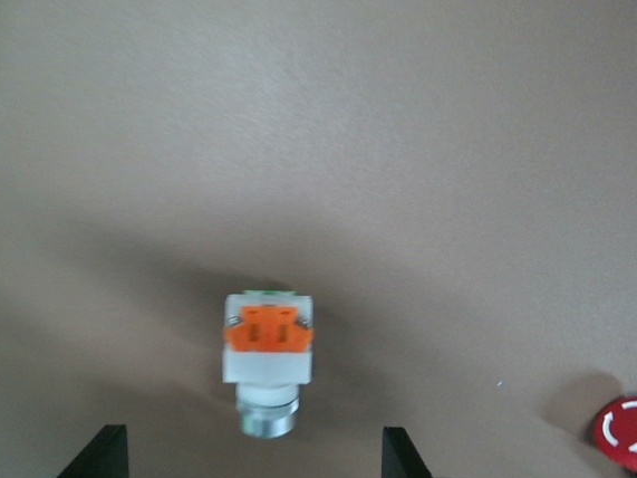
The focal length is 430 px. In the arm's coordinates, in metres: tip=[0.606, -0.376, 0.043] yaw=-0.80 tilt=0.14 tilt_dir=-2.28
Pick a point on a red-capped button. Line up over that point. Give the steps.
Red-capped button: at (616, 423)
Going straight down, the gripper lands at: (259, 394)
Offset right in the image ~ 0.180 m
Offset up in the image ~ -0.030 m
Image right, in the arm's axes = (cos(yaw), sin(yaw)) = (cos(-0.80), sin(-0.80)) = (0.697, -0.717)
Image up, in the arm's axes = (-sin(yaw), cos(yaw)) = (0.717, 0.697)
Move = offset right * image right + offset up * image up = 0.180 * (0.697, -0.717) + (-0.030) * (0.717, 0.697) = (0.104, -0.150) m
Goal = tip + move = (0.606, -0.376) + (0.104, -0.150) = (0.710, -0.526) m
Length of the move = sqrt(0.104**2 + (-0.150)**2) = 0.183 m
Lined up before moving (within 0.02 m)? 0.183 >= 0.02, so no
